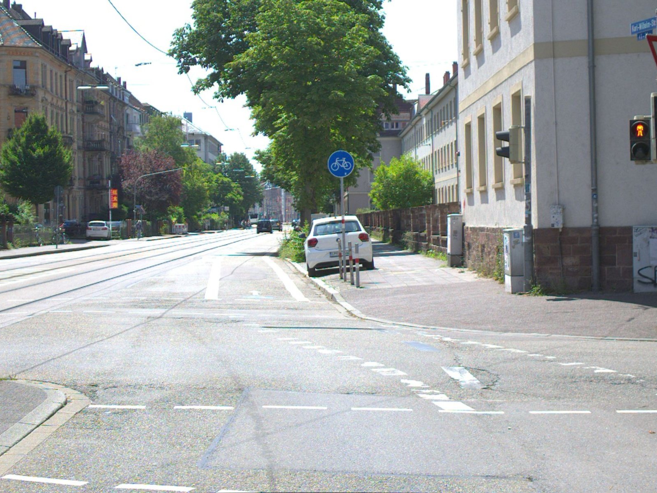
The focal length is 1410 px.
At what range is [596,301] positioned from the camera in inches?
857

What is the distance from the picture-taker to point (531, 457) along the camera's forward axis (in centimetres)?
929

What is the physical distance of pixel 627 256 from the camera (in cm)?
2290

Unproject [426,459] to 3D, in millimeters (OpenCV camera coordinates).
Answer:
(632, 1368, 9098)

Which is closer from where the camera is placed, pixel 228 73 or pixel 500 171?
pixel 500 171

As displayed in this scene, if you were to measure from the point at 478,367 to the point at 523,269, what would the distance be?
9864 millimetres

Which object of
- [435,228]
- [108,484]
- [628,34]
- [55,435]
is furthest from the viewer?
[435,228]

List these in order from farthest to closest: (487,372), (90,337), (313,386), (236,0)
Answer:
(236,0)
(90,337)
(487,372)
(313,386)

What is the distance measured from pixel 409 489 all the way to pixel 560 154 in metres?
15.8

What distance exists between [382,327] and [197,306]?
4951 mm

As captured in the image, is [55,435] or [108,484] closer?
[108,484]

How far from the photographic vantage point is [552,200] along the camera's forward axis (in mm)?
23258

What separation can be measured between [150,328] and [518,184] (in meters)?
10.1

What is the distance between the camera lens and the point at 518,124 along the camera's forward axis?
26.9 meters

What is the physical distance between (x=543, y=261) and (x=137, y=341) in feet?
28.1

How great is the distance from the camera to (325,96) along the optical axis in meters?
50.9

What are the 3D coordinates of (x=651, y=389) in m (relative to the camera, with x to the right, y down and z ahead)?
(2.89, 1.27, 12.64)

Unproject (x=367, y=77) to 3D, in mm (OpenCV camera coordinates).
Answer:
(1411, -6125, 51416)

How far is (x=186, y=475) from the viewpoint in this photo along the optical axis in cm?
847

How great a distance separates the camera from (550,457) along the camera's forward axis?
9.33 metres

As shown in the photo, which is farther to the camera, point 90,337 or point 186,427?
point 90,337

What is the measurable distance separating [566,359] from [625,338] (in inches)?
129

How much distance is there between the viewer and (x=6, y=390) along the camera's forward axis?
461 inches
